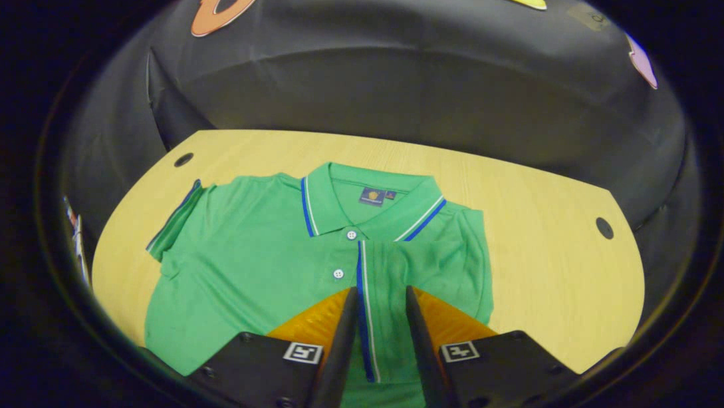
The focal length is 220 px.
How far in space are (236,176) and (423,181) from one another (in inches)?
11.30

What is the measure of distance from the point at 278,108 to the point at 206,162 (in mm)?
192

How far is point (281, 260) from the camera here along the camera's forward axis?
0.642 ft

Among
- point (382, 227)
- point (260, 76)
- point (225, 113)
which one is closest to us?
point (382, 227)

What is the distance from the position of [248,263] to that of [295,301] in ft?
0.224

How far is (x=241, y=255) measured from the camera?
7.72 inches

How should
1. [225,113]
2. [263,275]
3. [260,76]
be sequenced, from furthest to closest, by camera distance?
[225,113]
[260,76]
[263,275]

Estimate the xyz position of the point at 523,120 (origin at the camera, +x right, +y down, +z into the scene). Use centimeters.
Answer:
(26.3, -15.6, 25.2)

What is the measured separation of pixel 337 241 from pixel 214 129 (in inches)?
20.02

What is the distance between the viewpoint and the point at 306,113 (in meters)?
0.360

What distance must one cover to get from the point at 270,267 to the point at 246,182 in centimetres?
15.5

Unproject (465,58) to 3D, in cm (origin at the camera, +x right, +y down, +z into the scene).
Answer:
(14.2, -23.6, 21.2)

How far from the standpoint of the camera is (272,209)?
24.5 cm

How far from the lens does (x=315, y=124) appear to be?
377 millimetres

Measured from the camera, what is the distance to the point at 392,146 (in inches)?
14.04

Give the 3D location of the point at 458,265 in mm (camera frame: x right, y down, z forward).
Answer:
(92, 69, 184)

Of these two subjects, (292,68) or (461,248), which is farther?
(292,68)

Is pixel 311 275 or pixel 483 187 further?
pixel 483 187

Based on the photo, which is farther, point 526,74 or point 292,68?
point 292,68

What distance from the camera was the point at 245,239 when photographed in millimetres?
211

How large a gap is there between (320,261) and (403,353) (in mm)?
120

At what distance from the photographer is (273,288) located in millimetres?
172

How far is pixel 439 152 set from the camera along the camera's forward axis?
0.342 metres
